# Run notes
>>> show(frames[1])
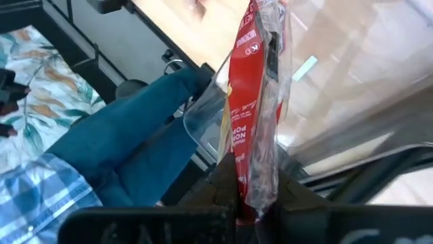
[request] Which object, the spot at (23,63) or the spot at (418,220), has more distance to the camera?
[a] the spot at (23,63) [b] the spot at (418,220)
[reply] a
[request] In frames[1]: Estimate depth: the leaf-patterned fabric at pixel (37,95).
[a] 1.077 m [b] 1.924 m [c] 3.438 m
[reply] b
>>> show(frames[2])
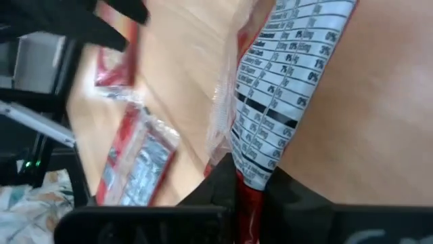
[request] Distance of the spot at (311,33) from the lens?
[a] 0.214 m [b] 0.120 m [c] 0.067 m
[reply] c
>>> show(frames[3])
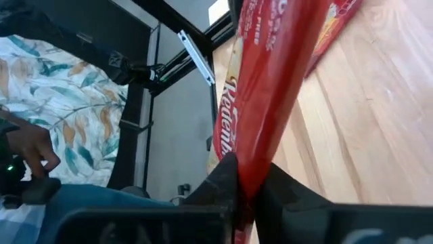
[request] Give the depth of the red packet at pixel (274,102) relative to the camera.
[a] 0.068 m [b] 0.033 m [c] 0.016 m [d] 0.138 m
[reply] a
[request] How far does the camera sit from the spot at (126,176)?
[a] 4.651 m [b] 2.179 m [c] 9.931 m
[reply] b
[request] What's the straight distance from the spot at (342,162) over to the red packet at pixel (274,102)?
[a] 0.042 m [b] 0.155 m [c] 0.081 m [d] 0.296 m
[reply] d
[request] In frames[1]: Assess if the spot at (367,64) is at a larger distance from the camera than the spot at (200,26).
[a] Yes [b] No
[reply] b
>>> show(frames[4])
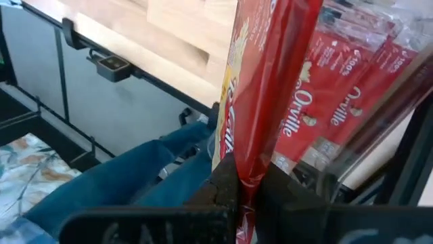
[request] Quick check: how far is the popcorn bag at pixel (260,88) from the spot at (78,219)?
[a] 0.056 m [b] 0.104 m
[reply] a
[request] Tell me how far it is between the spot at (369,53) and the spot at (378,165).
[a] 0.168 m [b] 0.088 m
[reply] a
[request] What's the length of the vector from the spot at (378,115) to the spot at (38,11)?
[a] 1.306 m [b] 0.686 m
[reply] b
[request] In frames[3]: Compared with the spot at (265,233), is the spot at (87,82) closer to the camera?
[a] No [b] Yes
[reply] a
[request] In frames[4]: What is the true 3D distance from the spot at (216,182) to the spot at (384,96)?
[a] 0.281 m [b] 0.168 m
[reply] a
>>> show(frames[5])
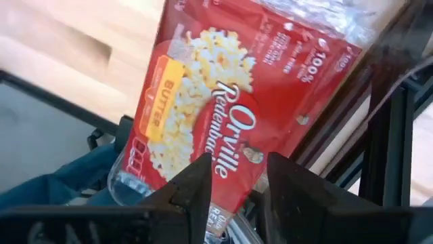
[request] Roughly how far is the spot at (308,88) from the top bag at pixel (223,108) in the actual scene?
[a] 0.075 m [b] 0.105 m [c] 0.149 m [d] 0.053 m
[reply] d
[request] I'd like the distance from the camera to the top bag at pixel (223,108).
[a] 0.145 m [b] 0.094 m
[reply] a
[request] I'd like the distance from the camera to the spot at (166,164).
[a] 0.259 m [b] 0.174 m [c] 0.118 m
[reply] b
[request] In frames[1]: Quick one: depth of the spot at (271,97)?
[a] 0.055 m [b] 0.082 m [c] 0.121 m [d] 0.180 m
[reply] b
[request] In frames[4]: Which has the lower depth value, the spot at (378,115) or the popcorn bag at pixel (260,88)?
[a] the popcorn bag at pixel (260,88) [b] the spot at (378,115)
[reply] a
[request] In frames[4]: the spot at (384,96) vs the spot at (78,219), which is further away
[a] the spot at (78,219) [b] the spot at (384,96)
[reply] b
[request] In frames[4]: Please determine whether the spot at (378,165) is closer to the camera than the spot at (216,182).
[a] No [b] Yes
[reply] a
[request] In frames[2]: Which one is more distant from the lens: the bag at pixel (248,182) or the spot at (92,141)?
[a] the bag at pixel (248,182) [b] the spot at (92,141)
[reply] b
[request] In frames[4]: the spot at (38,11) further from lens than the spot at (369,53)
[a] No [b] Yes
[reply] b
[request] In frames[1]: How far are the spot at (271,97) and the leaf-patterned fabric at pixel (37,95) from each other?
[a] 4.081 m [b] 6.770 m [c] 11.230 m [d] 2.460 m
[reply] d
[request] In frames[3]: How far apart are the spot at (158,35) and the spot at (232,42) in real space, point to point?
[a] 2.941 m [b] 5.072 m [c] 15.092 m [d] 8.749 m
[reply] a
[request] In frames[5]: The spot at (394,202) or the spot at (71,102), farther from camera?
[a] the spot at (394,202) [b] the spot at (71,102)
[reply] b
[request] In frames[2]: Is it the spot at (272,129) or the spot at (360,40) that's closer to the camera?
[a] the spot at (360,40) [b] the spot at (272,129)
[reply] b
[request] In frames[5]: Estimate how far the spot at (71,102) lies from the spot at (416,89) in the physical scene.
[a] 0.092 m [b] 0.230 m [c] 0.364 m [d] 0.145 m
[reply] c
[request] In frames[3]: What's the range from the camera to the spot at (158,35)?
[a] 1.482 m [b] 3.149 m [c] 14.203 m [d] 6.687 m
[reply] b
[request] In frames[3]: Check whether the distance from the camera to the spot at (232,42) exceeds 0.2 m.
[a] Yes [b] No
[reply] a
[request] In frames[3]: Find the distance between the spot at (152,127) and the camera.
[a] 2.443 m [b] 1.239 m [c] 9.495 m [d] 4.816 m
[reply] a
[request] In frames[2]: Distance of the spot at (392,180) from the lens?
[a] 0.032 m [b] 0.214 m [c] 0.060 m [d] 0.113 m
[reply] d
